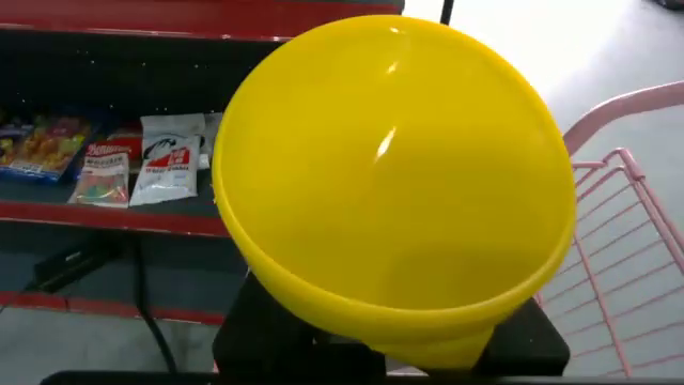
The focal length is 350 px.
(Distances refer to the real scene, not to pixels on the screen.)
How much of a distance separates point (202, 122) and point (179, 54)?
14.5cm

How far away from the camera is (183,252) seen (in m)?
1.045

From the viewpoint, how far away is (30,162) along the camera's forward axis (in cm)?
73.5

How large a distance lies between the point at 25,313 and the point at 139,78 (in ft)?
2.818

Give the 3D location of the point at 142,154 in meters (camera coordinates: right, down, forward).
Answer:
(-0.403, -0.078, 0.723)

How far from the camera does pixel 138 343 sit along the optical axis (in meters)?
1.009

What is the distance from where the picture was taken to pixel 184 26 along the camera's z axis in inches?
14.42

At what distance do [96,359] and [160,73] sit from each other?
2.701 feet

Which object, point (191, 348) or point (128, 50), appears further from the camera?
point (191, 348)

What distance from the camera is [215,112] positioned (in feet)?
2.741

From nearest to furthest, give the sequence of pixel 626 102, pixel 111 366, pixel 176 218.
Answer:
pixel 626 102, pixel 176 218, pixel 111 366

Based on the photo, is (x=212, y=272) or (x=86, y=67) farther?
(x=212, y=272)

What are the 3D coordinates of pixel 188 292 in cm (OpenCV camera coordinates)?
(-41.5, 27.6, 97.3)

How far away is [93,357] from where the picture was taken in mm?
1000

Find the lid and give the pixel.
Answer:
(395, 170)

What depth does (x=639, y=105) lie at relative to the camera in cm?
39.4

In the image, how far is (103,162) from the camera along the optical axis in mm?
722

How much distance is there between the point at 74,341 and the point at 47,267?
0.229 m
